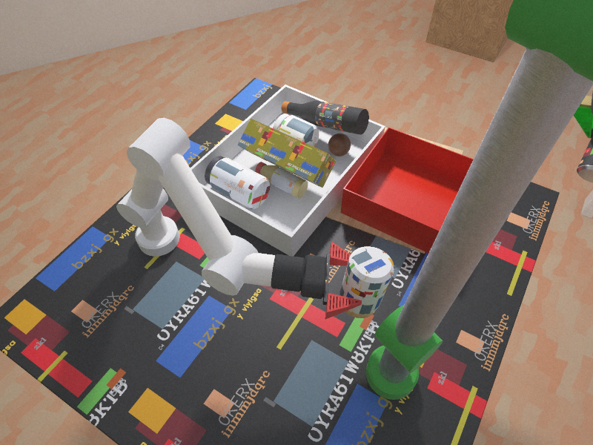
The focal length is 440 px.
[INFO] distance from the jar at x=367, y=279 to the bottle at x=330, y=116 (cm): 51
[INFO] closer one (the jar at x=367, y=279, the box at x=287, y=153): jar
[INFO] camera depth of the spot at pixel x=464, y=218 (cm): 43
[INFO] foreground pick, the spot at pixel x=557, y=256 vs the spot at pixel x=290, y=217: spot at pixel x=290, y=217
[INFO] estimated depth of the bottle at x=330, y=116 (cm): 105
